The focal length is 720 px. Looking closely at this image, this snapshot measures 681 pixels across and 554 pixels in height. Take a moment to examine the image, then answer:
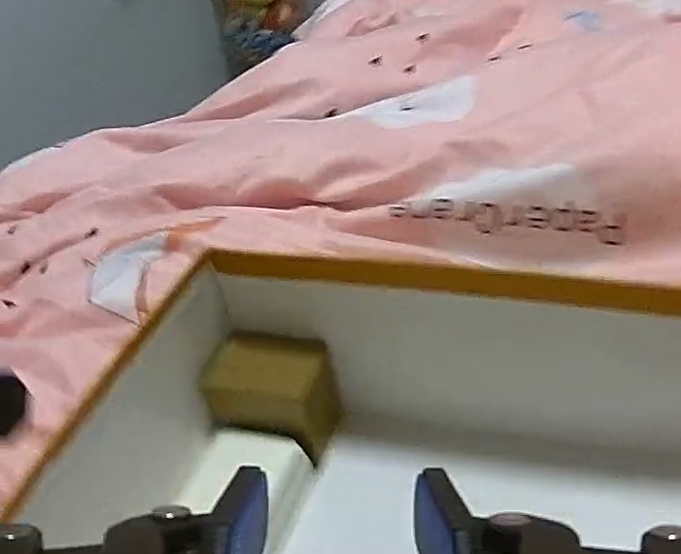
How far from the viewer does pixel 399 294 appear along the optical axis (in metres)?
0.35

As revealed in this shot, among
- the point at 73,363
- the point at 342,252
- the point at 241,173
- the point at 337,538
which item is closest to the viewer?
the point at 337,538

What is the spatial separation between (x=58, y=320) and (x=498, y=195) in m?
0.32

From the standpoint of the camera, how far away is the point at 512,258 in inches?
20.37

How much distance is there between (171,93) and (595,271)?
5.829ft

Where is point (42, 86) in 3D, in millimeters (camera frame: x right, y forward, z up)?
(-713, 1599, 463)

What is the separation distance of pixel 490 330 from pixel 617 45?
0.39m

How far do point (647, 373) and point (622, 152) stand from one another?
0.22 m

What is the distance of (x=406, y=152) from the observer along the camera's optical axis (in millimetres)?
593

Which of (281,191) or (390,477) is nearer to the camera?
(390,477)

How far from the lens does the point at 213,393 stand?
1.253ft

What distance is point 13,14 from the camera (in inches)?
58.05

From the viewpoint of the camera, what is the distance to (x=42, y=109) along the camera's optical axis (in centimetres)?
161.3

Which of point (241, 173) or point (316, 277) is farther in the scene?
point (241, 173)

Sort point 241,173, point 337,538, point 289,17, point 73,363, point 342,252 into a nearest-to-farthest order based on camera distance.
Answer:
point 337,538 < point 73,363 < point 342,252 < point 241,173 < point 289,17

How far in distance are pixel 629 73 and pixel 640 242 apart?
0.523 ft

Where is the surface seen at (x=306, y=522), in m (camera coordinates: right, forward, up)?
(-0.018, 0.370, -0.130)

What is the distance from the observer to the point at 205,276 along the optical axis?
0.39m

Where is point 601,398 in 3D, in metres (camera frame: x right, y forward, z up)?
(0.130, 0.342, -0.059)

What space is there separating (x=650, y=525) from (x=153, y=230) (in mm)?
399

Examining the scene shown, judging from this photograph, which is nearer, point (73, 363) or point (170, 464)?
point (170, 464)

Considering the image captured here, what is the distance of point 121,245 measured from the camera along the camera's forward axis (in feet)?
1.74

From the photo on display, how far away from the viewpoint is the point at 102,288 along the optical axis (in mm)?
483
